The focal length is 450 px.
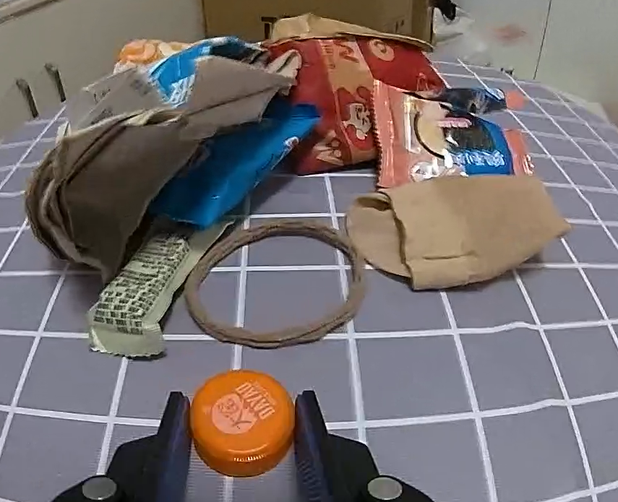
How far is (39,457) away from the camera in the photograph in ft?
0.355

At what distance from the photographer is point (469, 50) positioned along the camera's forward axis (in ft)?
4.083

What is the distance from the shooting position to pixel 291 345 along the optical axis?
5.79 inches

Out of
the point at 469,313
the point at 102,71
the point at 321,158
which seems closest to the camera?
the point at 469,313

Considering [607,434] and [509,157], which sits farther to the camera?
[509,157]

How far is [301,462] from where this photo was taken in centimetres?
10.3

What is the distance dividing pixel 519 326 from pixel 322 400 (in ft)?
0.270

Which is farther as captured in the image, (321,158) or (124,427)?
(321,158)

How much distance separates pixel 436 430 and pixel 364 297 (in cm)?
5.7

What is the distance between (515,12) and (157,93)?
1553 mm

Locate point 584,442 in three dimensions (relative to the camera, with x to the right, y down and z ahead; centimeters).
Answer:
(9.6, 6.0, 11.9)

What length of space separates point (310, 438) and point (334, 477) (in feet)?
0.050

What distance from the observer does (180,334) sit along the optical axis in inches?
5.83

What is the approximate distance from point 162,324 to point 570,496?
0.151m

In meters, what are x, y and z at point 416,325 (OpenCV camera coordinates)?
(0.039, 0.026, 0.155)

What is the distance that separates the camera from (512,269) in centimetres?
17.9

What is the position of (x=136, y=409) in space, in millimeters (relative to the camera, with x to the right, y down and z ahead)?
(-53, 49, 125)

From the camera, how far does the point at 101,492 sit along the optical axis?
0.068m

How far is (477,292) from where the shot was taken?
6.62 inches

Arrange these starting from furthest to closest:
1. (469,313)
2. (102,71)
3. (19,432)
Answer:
(102,71) > (469,313) > (19,432)

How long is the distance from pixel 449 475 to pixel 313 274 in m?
0.090

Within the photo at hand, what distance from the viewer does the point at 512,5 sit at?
124.3 centimetres

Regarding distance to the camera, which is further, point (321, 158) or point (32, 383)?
point (321, 158)
